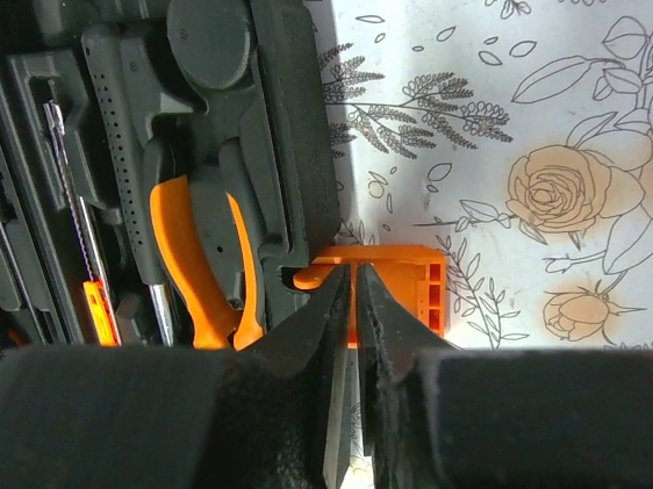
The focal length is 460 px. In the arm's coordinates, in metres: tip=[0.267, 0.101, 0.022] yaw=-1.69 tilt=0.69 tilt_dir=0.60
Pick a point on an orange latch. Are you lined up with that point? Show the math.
Orange latch: pixel (410, 268)
Going straight down, the gripper lands at: (370, 256)
Gap right in the picture ≈ 0.019 m
Gap up in the picture ≈ 0.003 m
Picture right, in the arm's axes = (cos(yaw), sin(yaw)) = (cos(-1.69), sin(-1.69)) = (-0.119, -0.993)
Picture up, in the arm's axes = (-sin(yaw), cos(yaw)) = (0.993, -0.119)
Move = gap right × picture right + gap up × picture up = 0.019 × (-0.119, -0.993) + 0.003 × (0.993, -0.119) = (0.001, -0.019) m
Goal = tip + move = (0.267, 0.101) + (0.001, -0.019) = (0.268, 0.082) m
Distance to move = √(0.001² + (-0.019)²) = 0.019 m
Lined up (within 0.02 m)? 0.019 < 0.02, so yes
